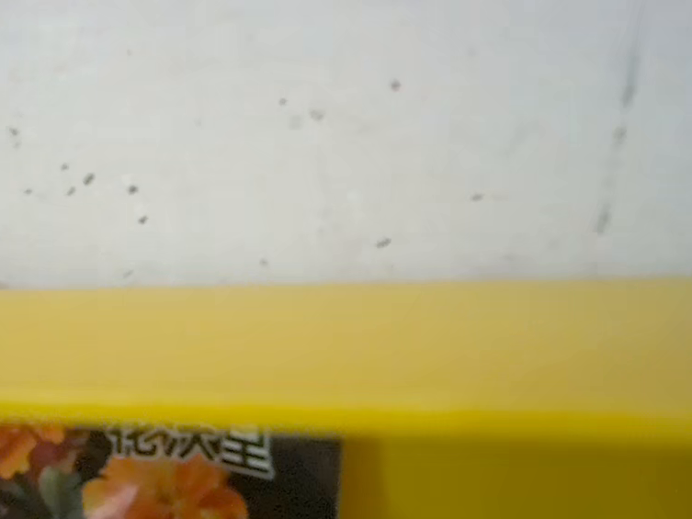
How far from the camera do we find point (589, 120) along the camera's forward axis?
0.292 ft

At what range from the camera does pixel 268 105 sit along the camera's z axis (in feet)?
0.306

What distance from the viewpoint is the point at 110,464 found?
0.295ft

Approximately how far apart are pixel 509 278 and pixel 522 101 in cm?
2.1

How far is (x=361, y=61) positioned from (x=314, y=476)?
0.055m

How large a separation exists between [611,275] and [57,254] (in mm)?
83

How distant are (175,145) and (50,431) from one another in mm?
47

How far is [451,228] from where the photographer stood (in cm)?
9.2

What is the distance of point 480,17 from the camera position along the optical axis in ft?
0.294

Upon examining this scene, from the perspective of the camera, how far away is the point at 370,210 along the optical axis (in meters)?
0.093

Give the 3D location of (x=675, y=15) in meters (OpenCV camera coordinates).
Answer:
(0.037, -0.026, 0.087)

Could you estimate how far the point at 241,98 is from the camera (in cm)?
9.3

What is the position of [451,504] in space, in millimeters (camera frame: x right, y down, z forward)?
(15, 34, 93)

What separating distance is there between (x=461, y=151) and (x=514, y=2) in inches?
0.70

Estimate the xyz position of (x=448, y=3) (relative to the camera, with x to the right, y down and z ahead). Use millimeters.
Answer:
(12, -31, 90)

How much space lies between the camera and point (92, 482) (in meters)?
0.090

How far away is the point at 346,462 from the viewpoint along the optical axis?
0.093 meters

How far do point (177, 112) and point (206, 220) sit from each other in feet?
0.052
